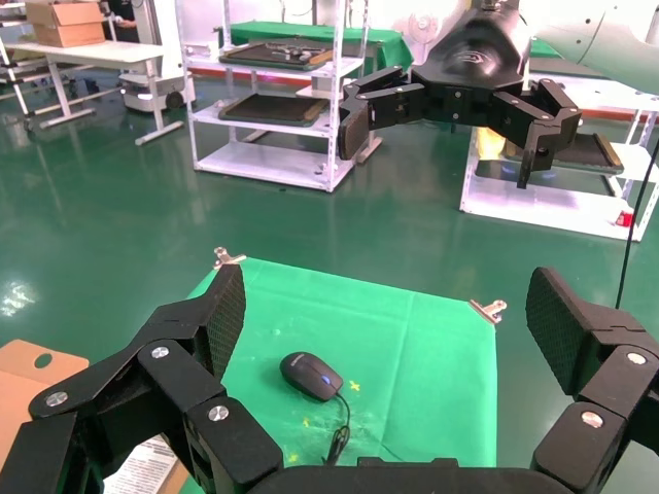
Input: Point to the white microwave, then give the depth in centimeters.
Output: Not in this picture
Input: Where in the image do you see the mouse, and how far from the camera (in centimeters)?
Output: [313, 375], 65.0 cm
